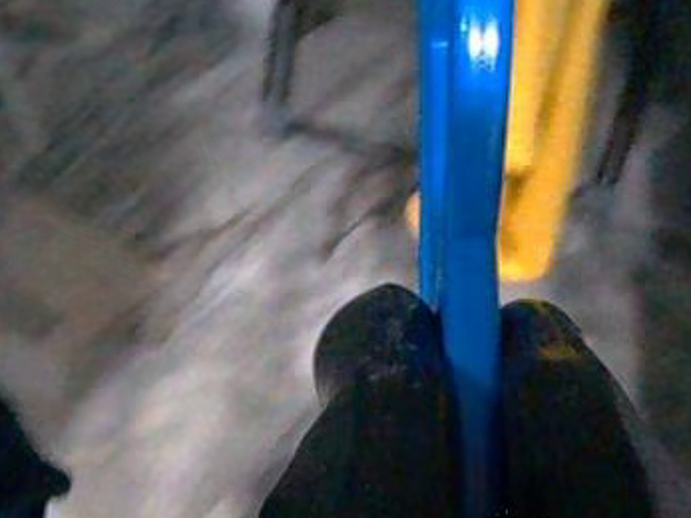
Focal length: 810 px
- In this picture, how far from the camera is point column 504, row 481? (in inches) Round it.
= 3
- Work out how far point column 212, row 283 is from the camera's viewpoint. (in inches) Round it.
= 44
- 20 inches — is point column 48, row 373 closer than that to the camera? Reply YES or NO.
= NO
- Estimate the true distance between point column 411, row 477 and point column 212, row 283. (in inches) Round it.
= 43
- Please report the distance between the lens and point column 540, row 112. (in inches) Round it.
= 31
